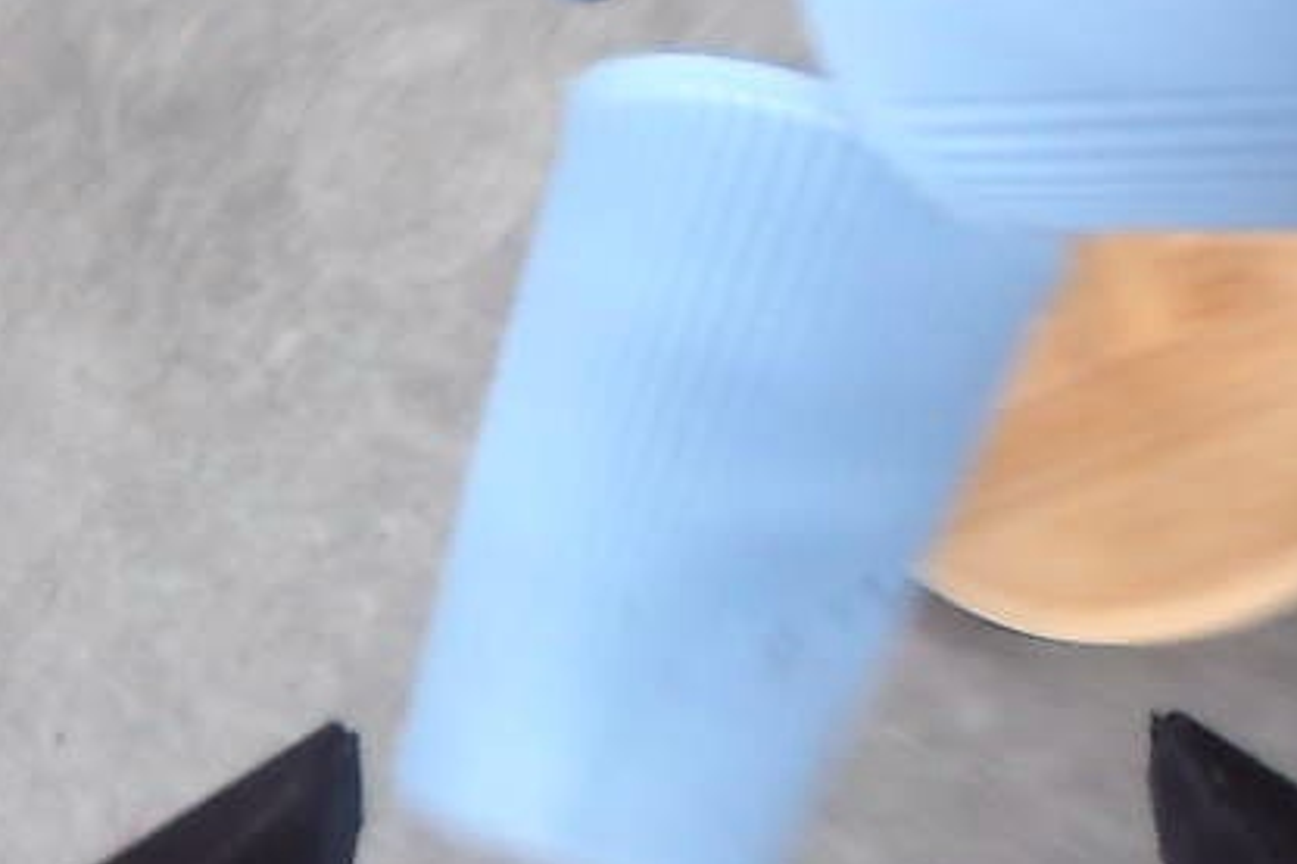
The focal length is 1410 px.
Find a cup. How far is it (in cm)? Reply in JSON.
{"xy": [762, 347], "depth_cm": 17.5}
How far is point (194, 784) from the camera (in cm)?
40.0
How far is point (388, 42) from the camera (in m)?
0.454
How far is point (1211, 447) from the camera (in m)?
0.306
